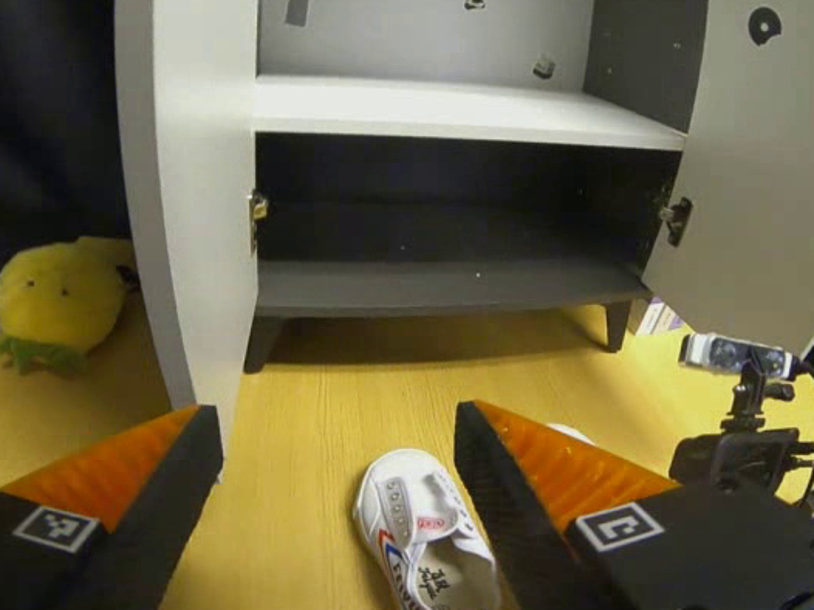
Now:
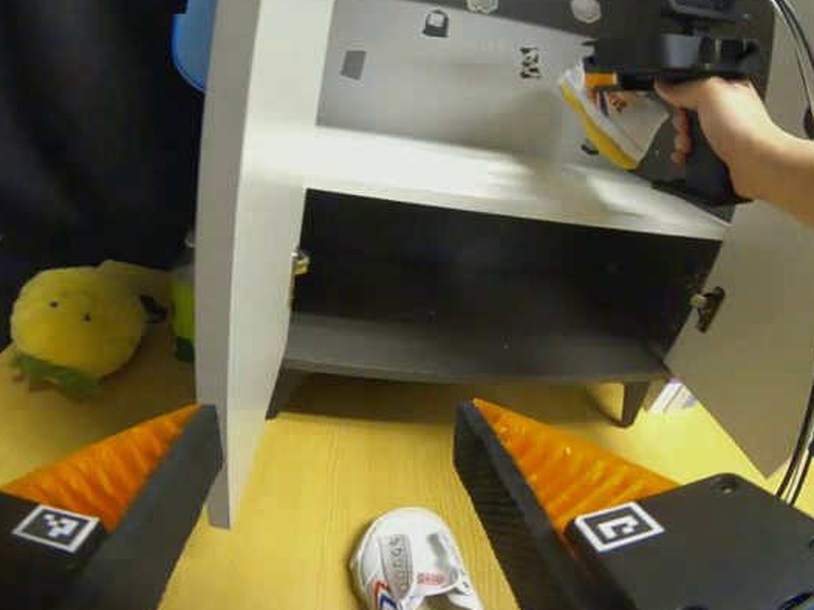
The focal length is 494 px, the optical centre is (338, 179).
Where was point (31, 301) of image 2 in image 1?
[9, 284]
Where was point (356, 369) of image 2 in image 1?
[333, 310]
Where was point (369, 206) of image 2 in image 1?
[323, 145]
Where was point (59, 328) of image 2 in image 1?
[39, 306]
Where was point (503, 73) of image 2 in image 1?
[447, 6]
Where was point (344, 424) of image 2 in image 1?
[331, 371]
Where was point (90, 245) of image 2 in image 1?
[61, 224]
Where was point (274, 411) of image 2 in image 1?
[256, 361]
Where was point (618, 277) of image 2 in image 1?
[586, 201]
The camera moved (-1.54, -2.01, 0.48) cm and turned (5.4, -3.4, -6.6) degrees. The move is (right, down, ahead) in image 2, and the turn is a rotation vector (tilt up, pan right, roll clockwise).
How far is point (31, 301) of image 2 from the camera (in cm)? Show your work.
Match in image 1: (9, 284)
Lens distortion: too large to triangulate
Estimated depth ≈ 47.3 cm
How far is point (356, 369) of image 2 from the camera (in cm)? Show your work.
Match in image 1: (333, 310)
Lens distortion: too large to triangulate
Estimated depth ≈ 44.3 cm
